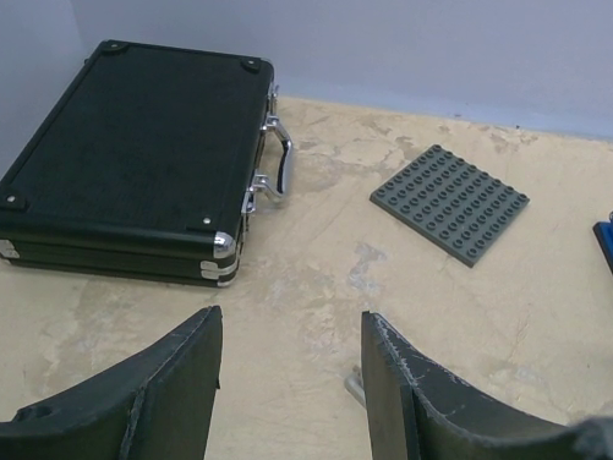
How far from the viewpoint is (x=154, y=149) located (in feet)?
1.452

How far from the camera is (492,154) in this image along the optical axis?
578mm

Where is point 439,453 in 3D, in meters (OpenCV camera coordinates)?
(0.017, 0.029, 0.060)

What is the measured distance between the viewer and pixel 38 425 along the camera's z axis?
0.063 m

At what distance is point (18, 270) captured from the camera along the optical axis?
41.5 centimetres

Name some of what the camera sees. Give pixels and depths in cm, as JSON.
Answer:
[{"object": "black case", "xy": [132, 154], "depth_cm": 43.5}, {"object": "grey studded plate", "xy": [450, 203], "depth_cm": 50.3}]

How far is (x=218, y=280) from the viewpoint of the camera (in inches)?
15.93

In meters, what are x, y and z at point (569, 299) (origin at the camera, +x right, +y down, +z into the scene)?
(0.249, 0.065, 0.441)

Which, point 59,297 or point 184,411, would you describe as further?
point 59,297

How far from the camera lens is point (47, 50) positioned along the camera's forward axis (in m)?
0.564

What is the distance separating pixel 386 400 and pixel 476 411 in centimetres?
2.7

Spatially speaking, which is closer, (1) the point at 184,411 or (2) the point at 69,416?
(2) the point at 69,416

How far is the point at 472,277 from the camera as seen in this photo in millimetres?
449

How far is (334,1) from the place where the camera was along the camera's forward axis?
1.850 ft

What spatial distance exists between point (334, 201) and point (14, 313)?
307mm

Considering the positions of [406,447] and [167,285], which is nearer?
[406,447]

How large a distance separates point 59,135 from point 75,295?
15.2 cm

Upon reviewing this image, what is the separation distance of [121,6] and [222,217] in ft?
1.234
